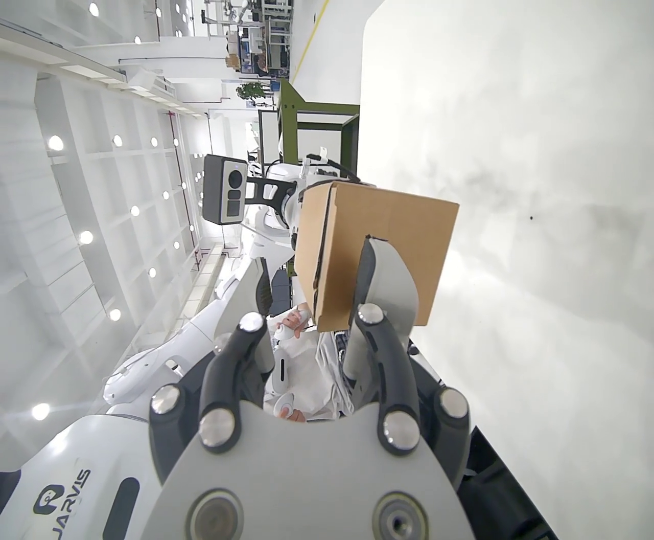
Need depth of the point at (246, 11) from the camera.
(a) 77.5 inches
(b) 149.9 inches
b
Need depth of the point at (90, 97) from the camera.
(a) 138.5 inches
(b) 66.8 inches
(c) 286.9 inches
a
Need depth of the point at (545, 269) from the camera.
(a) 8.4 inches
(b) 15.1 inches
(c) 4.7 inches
a
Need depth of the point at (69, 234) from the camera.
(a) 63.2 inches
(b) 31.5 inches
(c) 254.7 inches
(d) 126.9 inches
d
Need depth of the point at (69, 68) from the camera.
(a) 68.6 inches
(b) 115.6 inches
b
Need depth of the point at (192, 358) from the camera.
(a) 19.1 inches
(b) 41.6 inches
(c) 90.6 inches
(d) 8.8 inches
a
